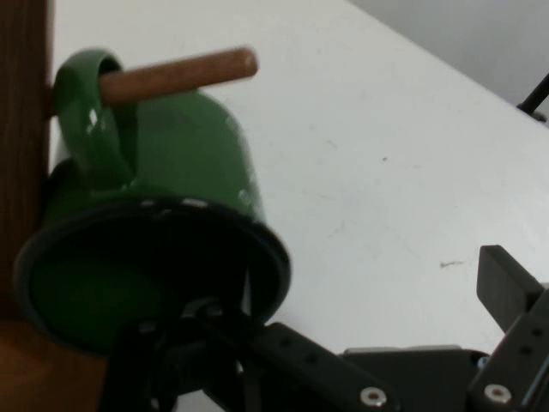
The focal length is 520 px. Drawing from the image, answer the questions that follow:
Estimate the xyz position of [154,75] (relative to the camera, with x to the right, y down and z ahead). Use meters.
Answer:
(-0.034, -0.037, 0.148)

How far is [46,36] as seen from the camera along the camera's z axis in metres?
0.128

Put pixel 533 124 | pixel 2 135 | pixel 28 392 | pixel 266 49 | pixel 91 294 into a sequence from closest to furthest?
pixel 2 135
pixel 91 294
pixel 28 392
pixel 266 49
pixel 533 124

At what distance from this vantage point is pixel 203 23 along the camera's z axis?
0.452 m

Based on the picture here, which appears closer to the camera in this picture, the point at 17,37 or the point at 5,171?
the point at 17,37

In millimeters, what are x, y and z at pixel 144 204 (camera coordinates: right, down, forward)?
(-36, 0, 145)

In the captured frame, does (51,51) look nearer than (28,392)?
Yes

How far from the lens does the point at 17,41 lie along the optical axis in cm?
12.5

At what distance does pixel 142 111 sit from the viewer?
0.171 meters

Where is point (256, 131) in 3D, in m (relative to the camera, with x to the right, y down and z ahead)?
(-0.014, -0.056, 0.391)

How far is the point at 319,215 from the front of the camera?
361 millimetres

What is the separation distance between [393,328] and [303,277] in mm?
64

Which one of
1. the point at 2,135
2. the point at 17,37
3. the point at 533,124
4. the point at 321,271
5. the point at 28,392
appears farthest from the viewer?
the point at 533,124

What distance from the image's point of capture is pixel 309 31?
1.654 ft

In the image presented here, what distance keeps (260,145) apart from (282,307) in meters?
0.131

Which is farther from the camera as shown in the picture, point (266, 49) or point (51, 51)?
point (266, 49)

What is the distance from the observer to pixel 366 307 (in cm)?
32.6

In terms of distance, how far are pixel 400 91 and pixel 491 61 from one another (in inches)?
21.16

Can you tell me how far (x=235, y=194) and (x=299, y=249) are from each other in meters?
0.176

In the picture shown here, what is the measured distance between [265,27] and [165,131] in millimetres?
344

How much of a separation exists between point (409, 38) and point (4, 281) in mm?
896

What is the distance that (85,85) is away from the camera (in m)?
0.145

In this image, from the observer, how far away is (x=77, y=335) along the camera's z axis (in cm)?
18.3
